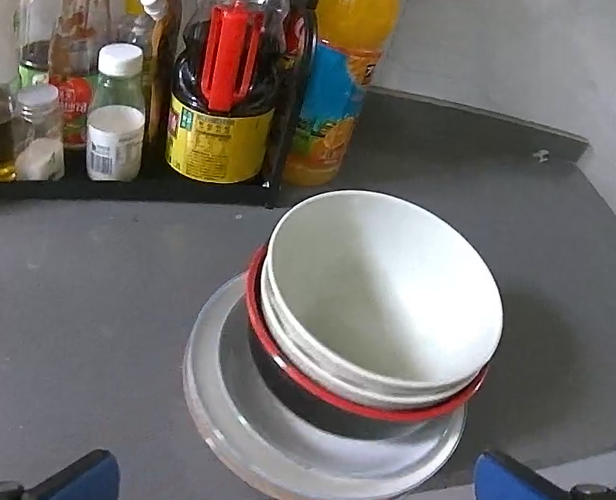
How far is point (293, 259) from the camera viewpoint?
35.2 centimetres

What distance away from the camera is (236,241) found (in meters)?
0.511

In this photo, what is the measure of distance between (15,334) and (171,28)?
303mm

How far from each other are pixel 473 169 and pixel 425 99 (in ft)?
0.385

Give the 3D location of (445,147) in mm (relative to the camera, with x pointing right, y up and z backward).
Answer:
(191, 146, -744)

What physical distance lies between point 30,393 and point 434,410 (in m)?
0.280

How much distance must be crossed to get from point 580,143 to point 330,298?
2.214 ft

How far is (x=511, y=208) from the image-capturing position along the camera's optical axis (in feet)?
2.252

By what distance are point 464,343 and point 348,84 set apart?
0.925 ft

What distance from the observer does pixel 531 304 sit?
22.22 inches

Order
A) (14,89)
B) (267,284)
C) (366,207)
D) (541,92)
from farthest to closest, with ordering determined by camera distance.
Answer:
(541,92)
(14,89)
(366,207)
(267,284)

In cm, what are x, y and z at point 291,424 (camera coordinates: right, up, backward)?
(-1.0, -10.8, -33.1)

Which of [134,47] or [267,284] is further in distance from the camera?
[134,47]

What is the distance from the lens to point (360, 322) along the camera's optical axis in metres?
0.386

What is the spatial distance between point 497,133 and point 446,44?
175mm

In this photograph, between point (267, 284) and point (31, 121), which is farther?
point (31, 121)

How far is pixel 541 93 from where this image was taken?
77.2 centimetres

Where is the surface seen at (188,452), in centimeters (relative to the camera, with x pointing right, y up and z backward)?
(-8.3, -13.9, -35.4)

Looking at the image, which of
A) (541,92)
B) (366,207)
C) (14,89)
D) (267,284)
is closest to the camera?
(267,284)

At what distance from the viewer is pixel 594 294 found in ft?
2.013

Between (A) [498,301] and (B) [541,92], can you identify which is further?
(B) [541,92]

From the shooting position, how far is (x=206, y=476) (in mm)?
345

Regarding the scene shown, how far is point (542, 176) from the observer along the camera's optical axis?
0.775 metres
